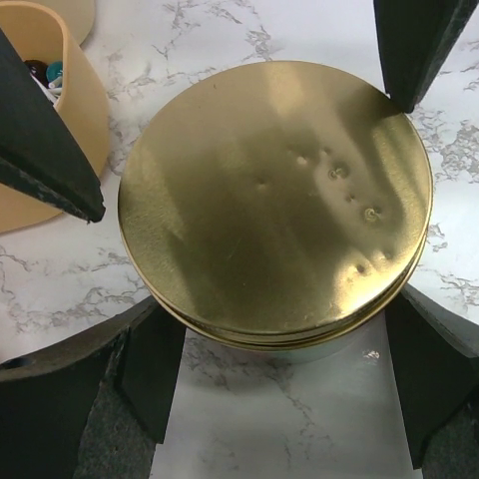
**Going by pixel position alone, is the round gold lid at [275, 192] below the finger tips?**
No

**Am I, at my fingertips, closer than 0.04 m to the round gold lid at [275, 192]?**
No

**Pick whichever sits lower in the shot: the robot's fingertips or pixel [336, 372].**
Pixel [336, 372]

